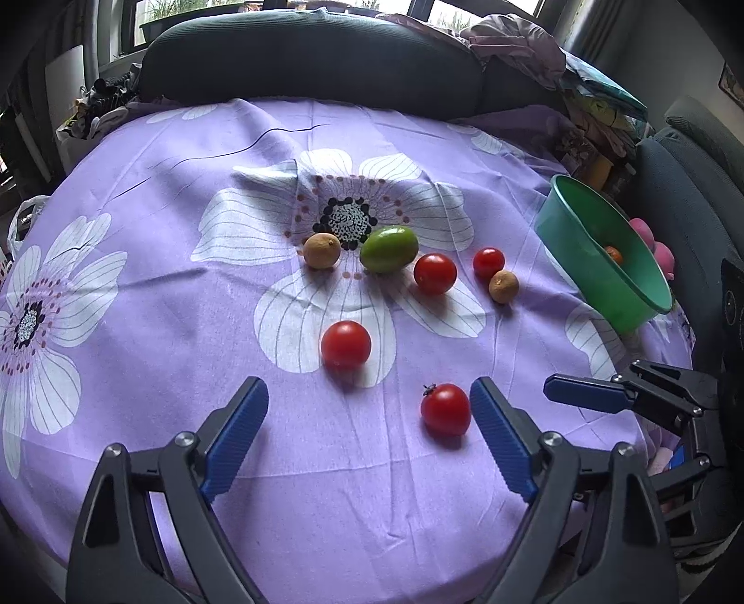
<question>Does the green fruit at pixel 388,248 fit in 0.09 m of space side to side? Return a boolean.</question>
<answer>true</answer>
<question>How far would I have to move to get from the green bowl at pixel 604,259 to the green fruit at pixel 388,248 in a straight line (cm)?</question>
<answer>18.2 cm</answer>
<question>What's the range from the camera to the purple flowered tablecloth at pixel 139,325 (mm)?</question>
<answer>127 mm</answer>
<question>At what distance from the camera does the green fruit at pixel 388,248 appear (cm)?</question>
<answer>19.5 cm</answer>
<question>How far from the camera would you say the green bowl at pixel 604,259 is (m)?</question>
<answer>0.177 m</answer>
